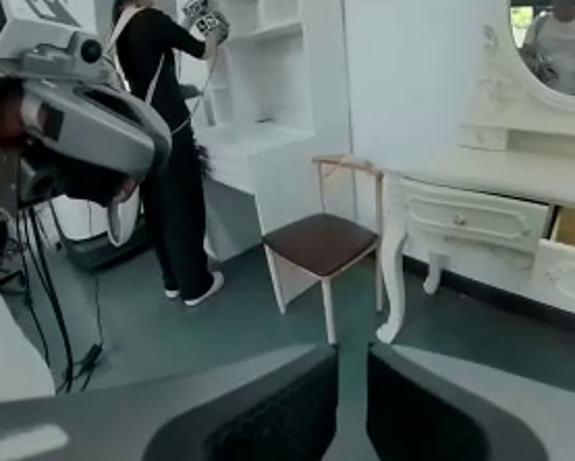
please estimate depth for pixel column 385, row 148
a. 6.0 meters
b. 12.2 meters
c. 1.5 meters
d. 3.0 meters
c
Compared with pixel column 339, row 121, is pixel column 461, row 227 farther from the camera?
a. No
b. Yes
a
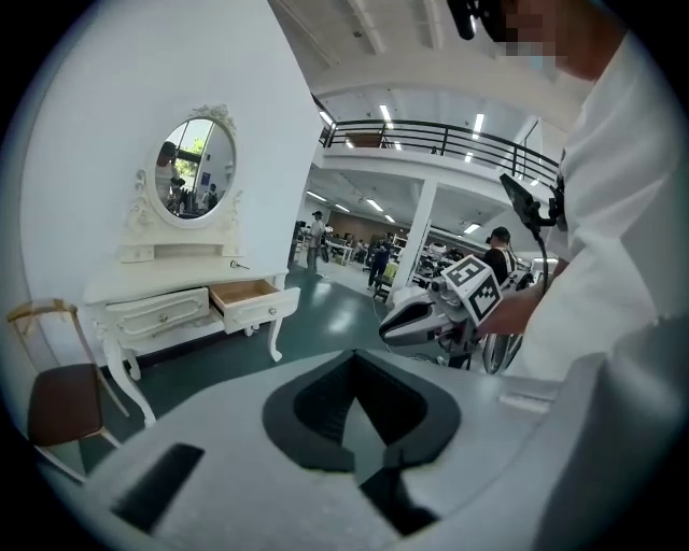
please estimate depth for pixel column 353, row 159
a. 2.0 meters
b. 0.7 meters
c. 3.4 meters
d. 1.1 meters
c
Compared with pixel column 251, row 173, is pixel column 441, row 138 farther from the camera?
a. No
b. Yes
b
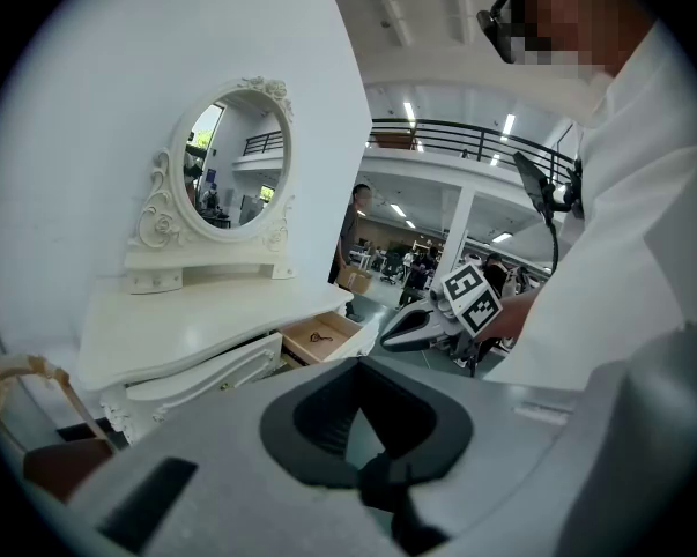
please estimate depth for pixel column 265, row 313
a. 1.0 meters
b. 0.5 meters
b
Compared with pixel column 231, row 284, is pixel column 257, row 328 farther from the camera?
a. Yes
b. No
b
